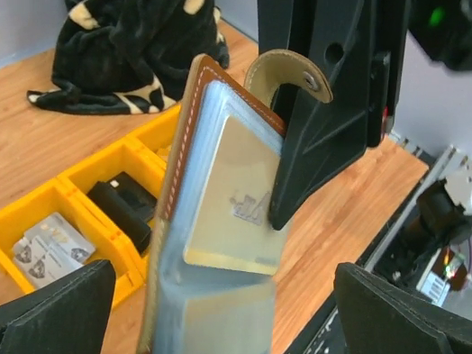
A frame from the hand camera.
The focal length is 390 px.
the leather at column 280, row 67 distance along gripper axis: 8.1 centimeters
